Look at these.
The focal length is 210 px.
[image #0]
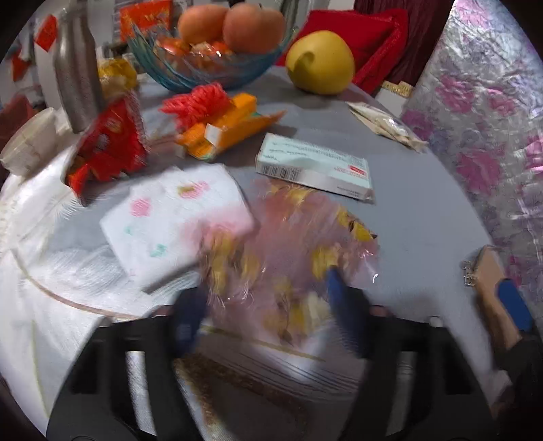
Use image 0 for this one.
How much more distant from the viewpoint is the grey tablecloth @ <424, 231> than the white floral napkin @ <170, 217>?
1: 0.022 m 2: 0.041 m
2: 0.041 m
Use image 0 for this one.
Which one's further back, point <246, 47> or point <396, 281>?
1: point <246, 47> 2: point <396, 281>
1: point <246, 47>
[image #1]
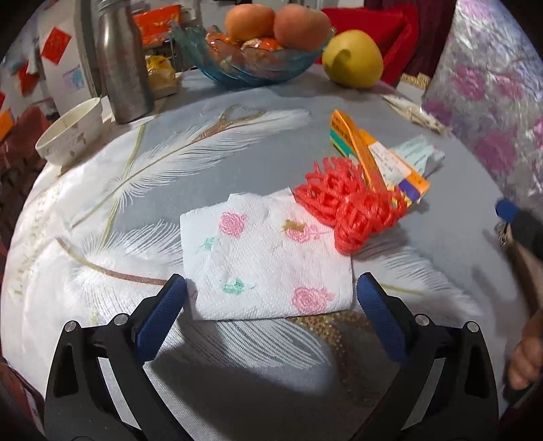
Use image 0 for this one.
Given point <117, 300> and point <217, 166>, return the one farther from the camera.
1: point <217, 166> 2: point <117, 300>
1: point <217, 166>
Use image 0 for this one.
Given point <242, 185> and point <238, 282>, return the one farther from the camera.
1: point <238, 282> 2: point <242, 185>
2: point <242, 185>
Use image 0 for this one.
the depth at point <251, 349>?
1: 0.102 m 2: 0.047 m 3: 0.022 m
1: 0.102 m
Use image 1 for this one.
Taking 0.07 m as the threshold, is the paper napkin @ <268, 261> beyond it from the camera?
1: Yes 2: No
1: Yes
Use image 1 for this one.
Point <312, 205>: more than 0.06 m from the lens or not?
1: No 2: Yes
2: Yes
